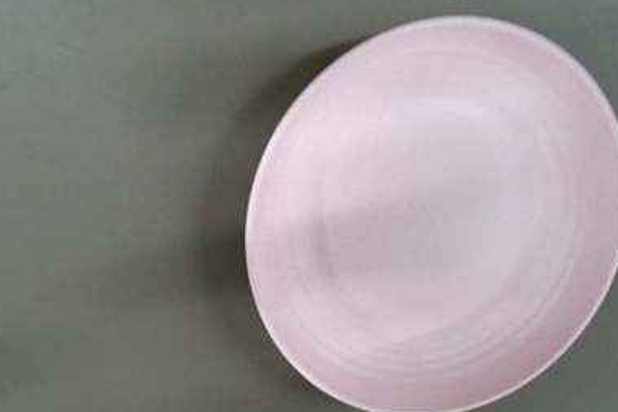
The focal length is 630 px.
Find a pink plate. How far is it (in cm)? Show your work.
Location: (437, 216)
Edge pixels: (291, 364), (584, 70)
Apparent span = √((584 − 291)² + (364 − 70)²) = 415 px
Actual span ≈ 20.0 cm
Depth = focal length × actual span ÷ apparent span = 630 × 20.0 ÷ 415 = 30.4 cm
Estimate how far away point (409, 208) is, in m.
0.325
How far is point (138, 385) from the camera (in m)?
0.328
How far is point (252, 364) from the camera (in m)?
0.337
